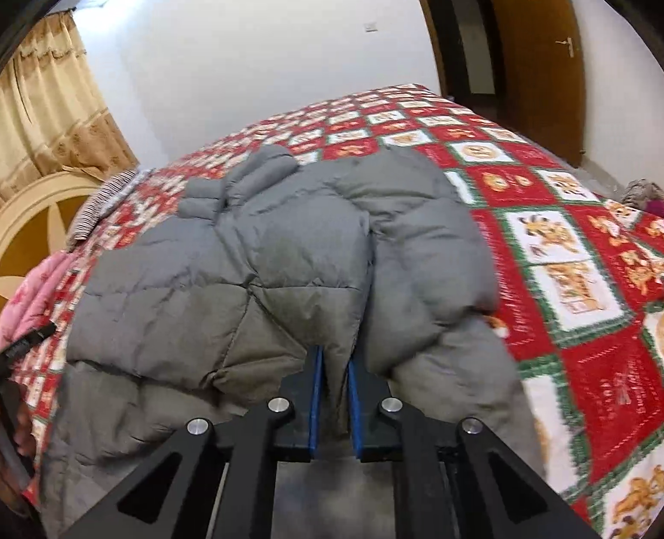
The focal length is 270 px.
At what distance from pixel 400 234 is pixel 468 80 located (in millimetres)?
4010

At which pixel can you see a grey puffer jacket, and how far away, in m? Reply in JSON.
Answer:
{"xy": [243, 255], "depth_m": 0.207}

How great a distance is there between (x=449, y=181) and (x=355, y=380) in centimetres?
17.1

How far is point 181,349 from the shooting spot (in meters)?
0.144

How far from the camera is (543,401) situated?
0.097 meters

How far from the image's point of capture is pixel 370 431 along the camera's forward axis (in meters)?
0.065

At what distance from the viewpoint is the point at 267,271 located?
0.180 m

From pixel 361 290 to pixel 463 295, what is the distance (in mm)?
53

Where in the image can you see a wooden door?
[539,67]

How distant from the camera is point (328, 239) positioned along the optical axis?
18.1cm

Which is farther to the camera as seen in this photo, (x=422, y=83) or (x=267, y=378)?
(x=422, y=83)

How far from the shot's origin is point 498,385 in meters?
0.093

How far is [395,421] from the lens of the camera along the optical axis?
66 millimetres

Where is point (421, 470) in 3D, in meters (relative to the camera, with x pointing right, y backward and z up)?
(0.021, -0.046, -0.047)

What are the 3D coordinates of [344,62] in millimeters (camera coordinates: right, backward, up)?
(95, -1538, 1562)

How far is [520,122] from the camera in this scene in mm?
1700

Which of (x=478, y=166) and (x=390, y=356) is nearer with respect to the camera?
(x=390, y=356)

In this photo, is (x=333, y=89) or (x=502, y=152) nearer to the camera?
(x=502, y=152)

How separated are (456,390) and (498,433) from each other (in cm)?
3.0
